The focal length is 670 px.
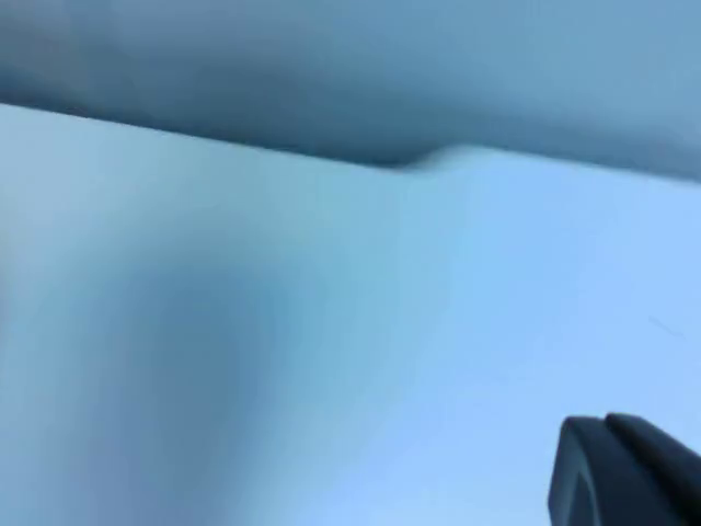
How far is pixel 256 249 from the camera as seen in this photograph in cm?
44.1

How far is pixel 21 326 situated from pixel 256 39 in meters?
0.234

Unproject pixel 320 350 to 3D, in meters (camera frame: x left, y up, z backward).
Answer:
(0.019, -0.044, -0.428)

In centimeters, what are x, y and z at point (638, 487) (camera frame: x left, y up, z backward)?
(-4.0, -2.8, -9.3)

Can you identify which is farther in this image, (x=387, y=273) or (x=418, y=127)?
(x=418, y=127)

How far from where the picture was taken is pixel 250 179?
1.493 feet

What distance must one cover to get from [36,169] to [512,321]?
32.9 centimetres

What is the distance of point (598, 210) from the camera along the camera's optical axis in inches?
18.79

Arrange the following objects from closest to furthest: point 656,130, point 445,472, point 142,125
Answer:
point 445,472 → point 656,130 → point 142,125

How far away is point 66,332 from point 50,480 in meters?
0.087

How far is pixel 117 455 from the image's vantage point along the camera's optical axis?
1.302 ft

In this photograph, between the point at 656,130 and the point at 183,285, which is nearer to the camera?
the point at 183,285

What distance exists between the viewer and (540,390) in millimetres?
438

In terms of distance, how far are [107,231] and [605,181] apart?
34.6 cm

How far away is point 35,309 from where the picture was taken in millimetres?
414

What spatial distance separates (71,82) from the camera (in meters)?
0.504

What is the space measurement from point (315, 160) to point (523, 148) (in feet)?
0.558

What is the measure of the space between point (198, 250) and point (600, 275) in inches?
10.78

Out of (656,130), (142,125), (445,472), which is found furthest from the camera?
(142,125)

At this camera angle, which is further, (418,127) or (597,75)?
(418,127)

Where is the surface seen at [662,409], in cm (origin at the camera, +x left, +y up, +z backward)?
(-20.6, -8.4, -44.5)

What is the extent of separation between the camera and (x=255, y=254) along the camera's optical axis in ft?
1.445

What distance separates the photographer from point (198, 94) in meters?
0.508
